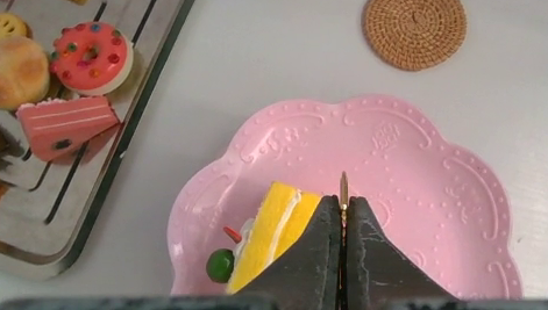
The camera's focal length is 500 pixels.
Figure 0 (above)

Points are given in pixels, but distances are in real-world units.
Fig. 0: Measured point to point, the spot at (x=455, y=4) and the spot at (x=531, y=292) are two hundred seventy-eight millimetres apart.
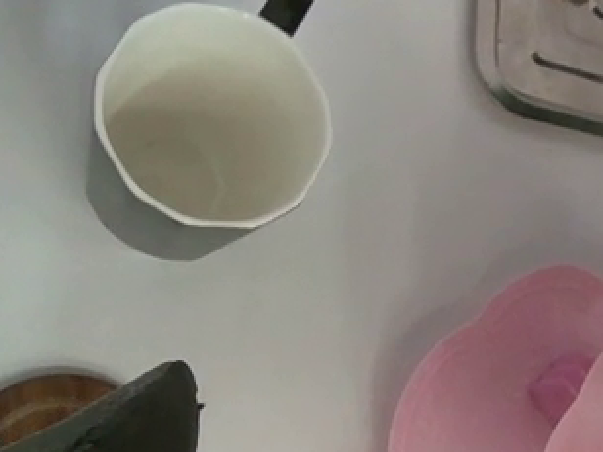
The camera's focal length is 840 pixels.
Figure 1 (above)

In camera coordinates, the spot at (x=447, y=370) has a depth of four hundred twenty millimetres.
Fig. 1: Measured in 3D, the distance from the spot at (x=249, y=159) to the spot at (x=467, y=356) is one hundred fifty-one millimetres.
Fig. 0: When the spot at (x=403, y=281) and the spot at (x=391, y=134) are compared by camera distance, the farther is the spot at (x=391, y=134).
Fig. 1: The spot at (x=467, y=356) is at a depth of four hundred twenty-four millimetres.
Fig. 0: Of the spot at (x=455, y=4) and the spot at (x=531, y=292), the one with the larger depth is the spot at (x=455, y=4).
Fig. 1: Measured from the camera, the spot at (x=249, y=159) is three hundred seventy-six millimetres away.
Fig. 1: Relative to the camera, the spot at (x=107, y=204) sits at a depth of three hundred forty-six millimetres.
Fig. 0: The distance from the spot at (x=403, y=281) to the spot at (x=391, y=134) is one hundred sixty-two millimetres.
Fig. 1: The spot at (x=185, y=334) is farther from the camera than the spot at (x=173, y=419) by two hundred sixty-five millimetres.
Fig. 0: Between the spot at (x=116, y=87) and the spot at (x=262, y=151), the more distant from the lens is the spot at (x=116, y=87).
